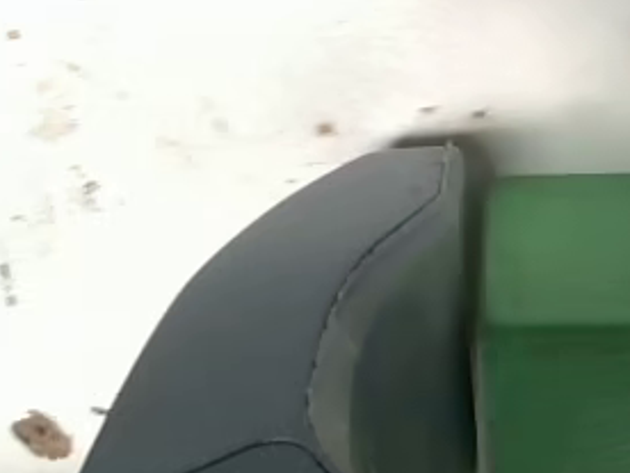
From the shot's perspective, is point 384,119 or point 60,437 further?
point 60,437

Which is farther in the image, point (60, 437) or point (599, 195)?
point (60, 437)

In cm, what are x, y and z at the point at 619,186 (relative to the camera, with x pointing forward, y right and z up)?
(13.3, 4.7, 0.8)

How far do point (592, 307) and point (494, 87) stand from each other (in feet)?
0.134

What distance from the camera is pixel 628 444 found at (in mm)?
113

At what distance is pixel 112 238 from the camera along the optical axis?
0.161 metres

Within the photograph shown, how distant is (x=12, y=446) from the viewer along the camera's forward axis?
0.193 m

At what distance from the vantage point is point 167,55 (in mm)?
142

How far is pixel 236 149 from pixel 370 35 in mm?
30

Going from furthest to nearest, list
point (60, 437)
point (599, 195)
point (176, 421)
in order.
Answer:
point (60, 437)
point (599, 195)
point (176, 421)

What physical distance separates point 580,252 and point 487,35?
0.116ft

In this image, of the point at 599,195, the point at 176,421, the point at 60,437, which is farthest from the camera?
the point at 60,437

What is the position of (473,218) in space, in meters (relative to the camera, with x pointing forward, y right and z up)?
(0.143, 0.026, 0.003)

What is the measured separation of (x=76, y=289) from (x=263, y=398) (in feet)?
0.315

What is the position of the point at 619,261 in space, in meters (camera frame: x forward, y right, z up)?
(0.117, 0.041, -0.003)

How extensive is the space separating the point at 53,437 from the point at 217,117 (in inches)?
3.27

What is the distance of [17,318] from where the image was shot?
0.573 feet

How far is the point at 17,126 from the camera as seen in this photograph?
15.3 centimetres

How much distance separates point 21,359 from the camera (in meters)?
0.180

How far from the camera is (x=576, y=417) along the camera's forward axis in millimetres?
113

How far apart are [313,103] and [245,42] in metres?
0.014

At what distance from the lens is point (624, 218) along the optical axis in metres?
0.125
